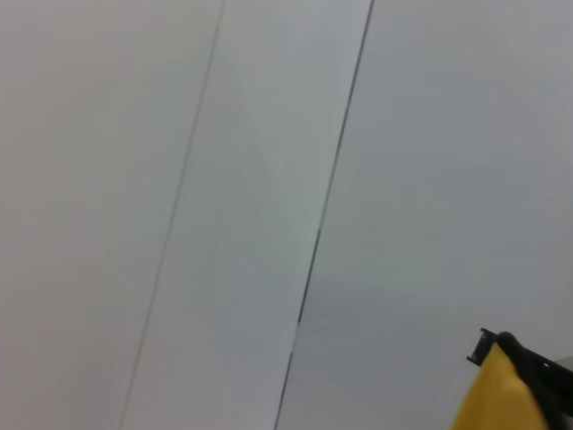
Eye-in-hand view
The spot at (270,395) sits 0.870 metres from the camera.
In camera coordinates, the pale panelled wall at (176,185) has a depth of 0.560 metres.
The spot at (149,166) appears at a camera distance of 0.520 metres.
Behind the spot at (234,60), at a greater camera distance, sits the spot at (444,319), by 0.239 metres.
Looking through the camera, the spot at (225,329) is about 0.703 metres away.
